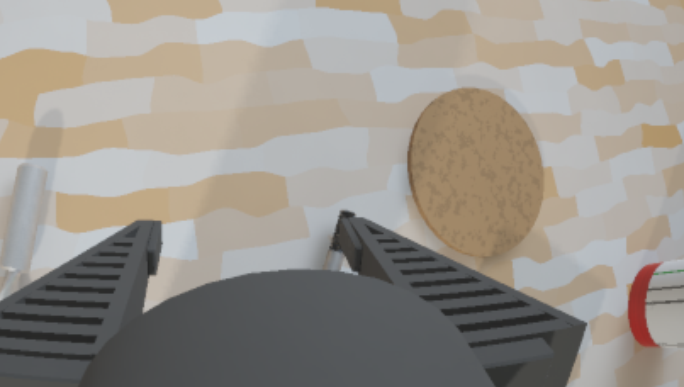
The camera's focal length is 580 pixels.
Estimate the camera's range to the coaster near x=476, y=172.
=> 0.30 meters
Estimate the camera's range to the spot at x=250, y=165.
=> 0.26 meters
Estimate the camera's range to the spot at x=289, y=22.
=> 0.27 meters
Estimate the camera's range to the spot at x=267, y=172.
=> 0.26 meters
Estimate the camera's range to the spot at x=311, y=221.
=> 0.26 meters
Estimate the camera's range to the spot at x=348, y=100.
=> 0.28 meters
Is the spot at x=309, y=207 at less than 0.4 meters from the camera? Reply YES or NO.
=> YES
